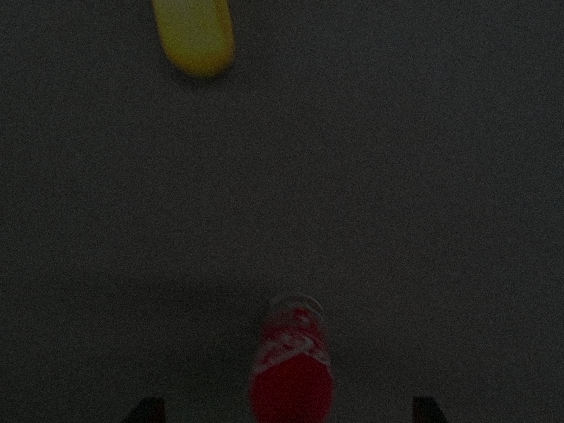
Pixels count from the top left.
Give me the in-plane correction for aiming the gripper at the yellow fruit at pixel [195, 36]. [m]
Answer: 0.062 m left, 0.178 m up
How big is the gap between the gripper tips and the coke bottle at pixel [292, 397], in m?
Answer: around 0.047 m
